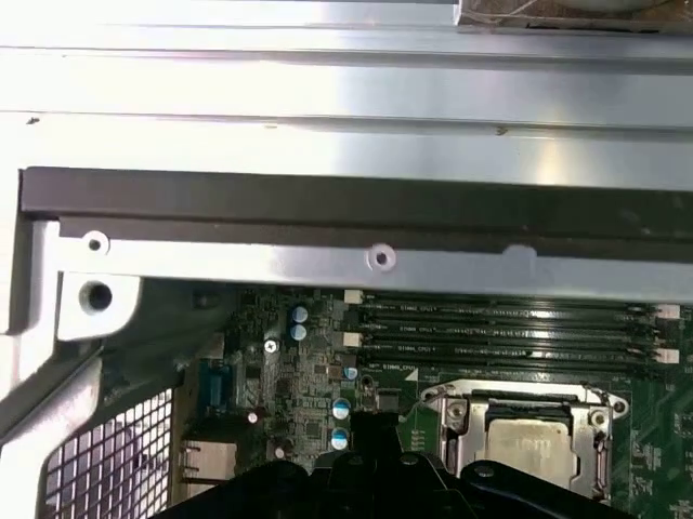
Operator: Find the depth of point <656, 289>.
(A) 2.2 cm
(B) 3.9 cm
(C) 7.0 cm
(D) 12.6 cm
Robot: (C)
Operator: Estimate how far point <545, 460> lies from point <36, 414> in the physical scene.
(A) 20.9 cm
(B) 14.9 cm
Robot: (A)
Operator: distance camera point <36, 414>
(A) 3.5 cm
(B) 5.6 cm
(C) 8.9 cm
(D) 2.2 cm
Robot: (C)
Operator: Is point <545, 460> at a shallower depth than point <548, 78>?
(A) No
(B) Yes
Robot: (B)
Operator: how far away is point <548, 78> from point <575, 377>
(A) 16.8 cm
(B) 9.6 cm
Robot: (A)
